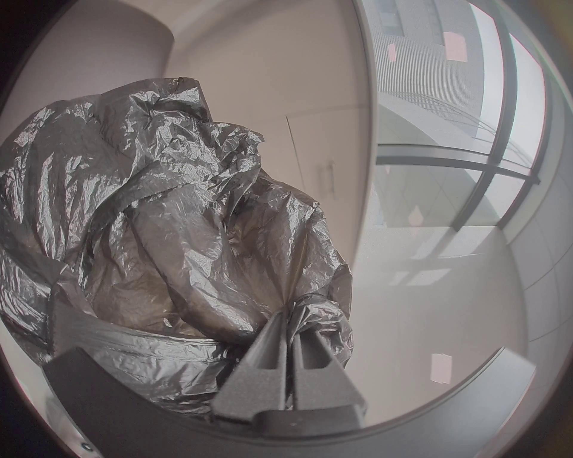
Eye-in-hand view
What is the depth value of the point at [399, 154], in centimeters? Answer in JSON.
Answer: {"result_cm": 72.6}
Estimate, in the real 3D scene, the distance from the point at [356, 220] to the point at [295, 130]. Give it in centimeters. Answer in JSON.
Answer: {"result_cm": 44.2}
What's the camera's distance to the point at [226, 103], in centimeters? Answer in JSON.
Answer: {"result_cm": 34.6}
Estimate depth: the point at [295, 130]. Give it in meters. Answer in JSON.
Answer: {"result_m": 0.392}
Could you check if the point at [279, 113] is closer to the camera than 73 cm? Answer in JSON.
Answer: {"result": true}
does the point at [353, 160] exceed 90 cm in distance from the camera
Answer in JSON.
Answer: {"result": false}
